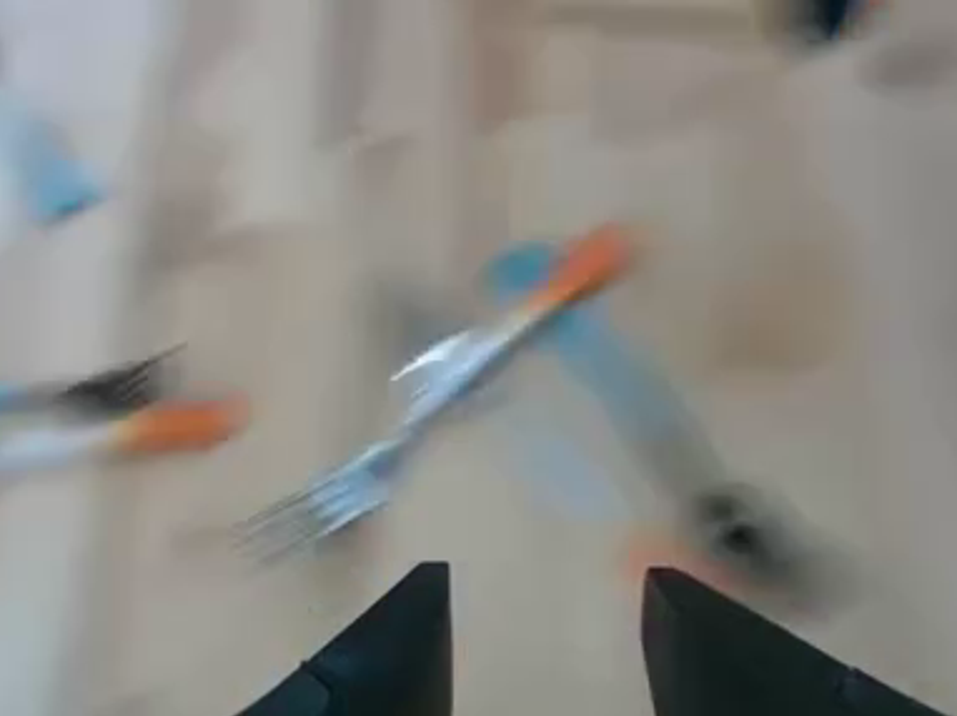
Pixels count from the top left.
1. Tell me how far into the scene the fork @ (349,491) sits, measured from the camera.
0.335 m.
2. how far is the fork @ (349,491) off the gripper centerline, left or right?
Left 0.063 m.
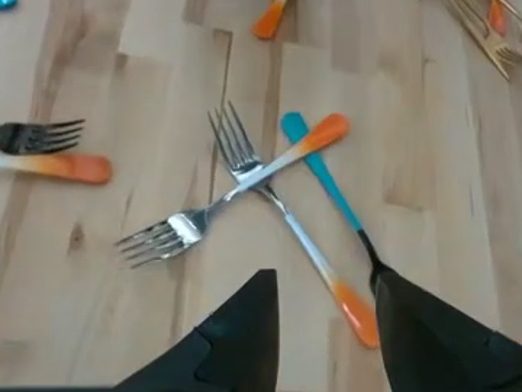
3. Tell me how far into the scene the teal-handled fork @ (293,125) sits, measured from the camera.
0.374 m.
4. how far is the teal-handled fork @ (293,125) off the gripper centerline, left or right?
Left 0.006 m.
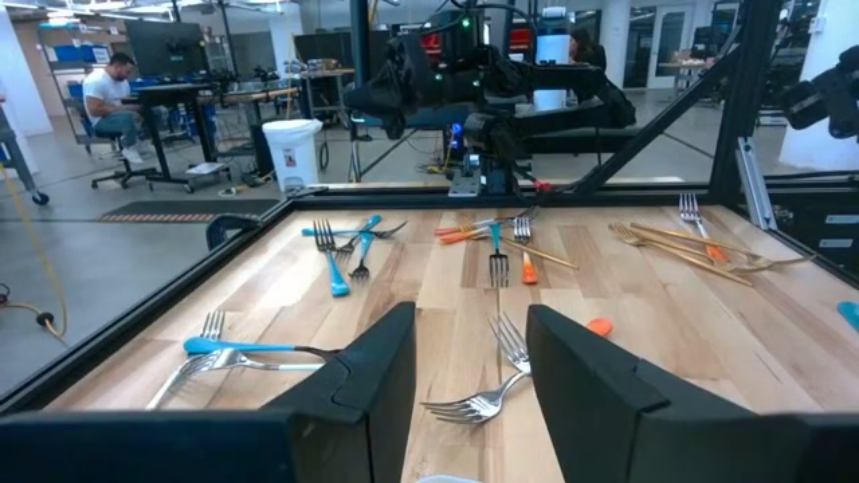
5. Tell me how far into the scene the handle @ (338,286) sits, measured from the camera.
0.496 m.
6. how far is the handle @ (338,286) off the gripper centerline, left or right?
Left 0.119 m.
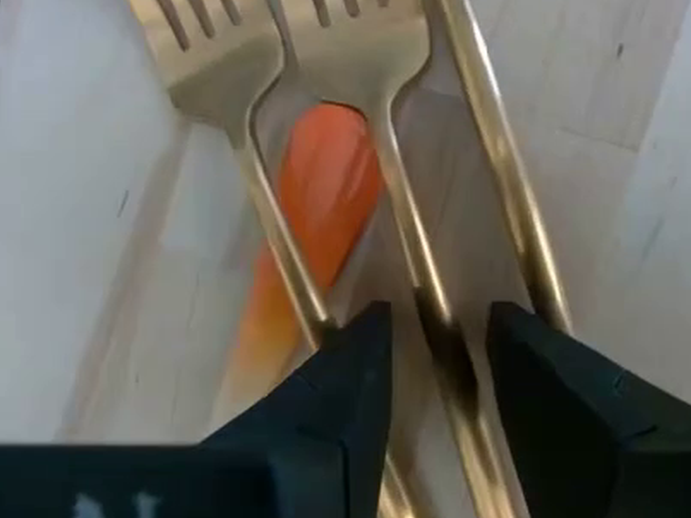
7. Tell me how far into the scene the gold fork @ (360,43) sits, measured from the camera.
0.108 m.
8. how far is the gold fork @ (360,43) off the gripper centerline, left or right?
Left 0.018 m.
